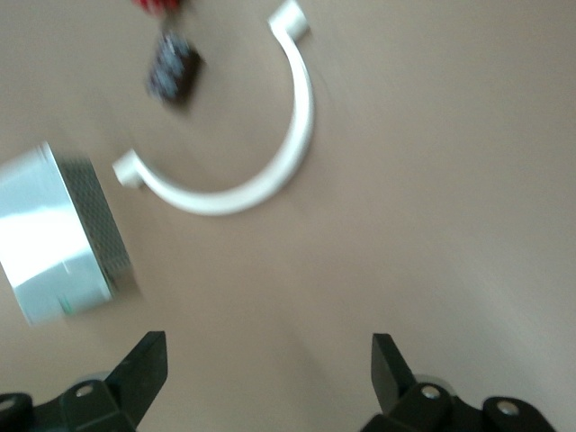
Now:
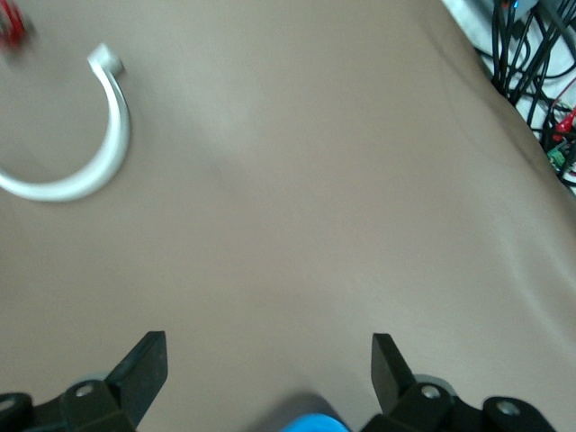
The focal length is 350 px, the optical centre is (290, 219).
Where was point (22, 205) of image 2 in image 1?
[180, 217]
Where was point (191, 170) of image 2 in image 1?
[399, 178]
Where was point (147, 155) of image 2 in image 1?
[337, 155]
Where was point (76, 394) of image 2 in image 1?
on the gripper
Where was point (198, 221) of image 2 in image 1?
[404, 251]
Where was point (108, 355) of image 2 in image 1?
[276, 403]
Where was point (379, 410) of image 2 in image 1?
on the gripper
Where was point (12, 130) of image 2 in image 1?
[168, 123]
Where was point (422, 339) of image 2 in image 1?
out of view
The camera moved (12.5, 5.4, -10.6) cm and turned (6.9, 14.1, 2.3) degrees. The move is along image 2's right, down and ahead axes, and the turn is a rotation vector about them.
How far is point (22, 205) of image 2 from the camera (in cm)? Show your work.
In image 1: (180, 217)
Lens distortion: small
Corrected for the turn = (180, 217) rotated by (-6.9, -14.1, -2.3) degrees = (75, 269)
Shift in y = 269 - 205 = 64 px
Pixels from centre = 269 - 219 = 50 px
Depth = (focal length × move down - pixels from centre × move ahead) / shift = (350 × 5.4 - 50 × (-10.6)) / 64 = (1890 - (-530)) / 64 = 2420 / 64 = 37.8 cm
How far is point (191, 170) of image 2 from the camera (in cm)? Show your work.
In image 1: (399, 178)
Lens distortion: small
Corrected for the turn = (399, 178) rotated by (-6.9, -14.1, -2.3) degrees = (308, 219)
Shift in x = 308 - 191 = 117 px
Pixels from centre = 308 - 290 = 18 px
Depth = (focal length × move right - pixels from centre × move ahead) / shift = (350 × 12.5 - 18 × (-10.6)) / 117 = (4375 - (-190.8)) / 117 = 4565.8 / 117 = 39.0 cm
